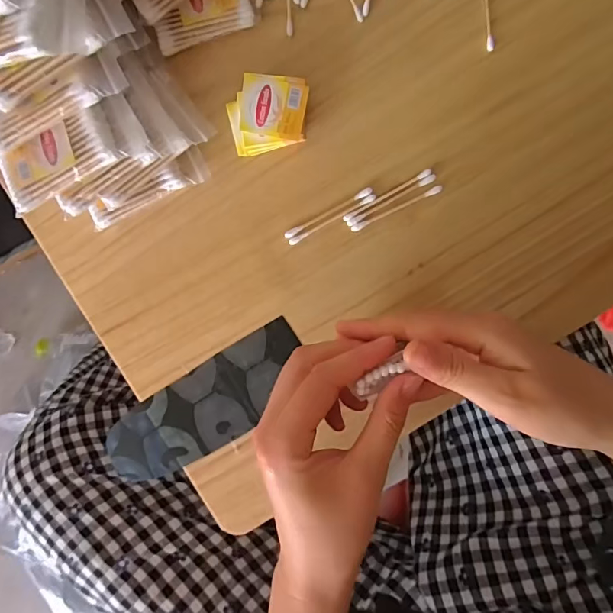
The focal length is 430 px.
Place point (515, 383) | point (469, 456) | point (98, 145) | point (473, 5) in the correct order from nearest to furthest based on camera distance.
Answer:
point (515, 383)
point (98, 145)
point (473, 5)
point (469, 456)

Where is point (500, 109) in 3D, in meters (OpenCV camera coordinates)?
(0.141, -0.143, 0.297)

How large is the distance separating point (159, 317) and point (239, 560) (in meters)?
0.21

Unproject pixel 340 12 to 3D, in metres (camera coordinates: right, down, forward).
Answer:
(0.025, -0.215, 0.292)

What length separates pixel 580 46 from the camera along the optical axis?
0.29m

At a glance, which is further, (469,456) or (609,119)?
(469,456)

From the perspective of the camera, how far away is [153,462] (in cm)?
35.8

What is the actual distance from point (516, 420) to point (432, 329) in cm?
5.8

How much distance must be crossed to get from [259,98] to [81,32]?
111 mm

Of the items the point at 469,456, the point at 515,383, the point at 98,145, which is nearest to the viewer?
the point at 515,383

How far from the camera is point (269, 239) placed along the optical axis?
323 millimetres

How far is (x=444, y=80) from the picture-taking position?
29.2 centimetres

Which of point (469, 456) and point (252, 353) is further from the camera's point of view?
point (469, 456)

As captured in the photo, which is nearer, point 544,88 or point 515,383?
point 515,383

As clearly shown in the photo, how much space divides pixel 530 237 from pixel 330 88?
18.4cm

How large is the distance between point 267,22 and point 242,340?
23.7 cm

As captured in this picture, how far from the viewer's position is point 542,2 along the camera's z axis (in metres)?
0.28

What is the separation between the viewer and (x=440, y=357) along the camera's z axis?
0.22 m

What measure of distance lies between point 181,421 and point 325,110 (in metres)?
0.26

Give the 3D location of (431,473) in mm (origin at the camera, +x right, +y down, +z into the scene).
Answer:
(112, 146, 408)

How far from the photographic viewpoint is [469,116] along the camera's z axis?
0.972 feet

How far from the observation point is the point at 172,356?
34.2 cm

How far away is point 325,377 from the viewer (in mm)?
233
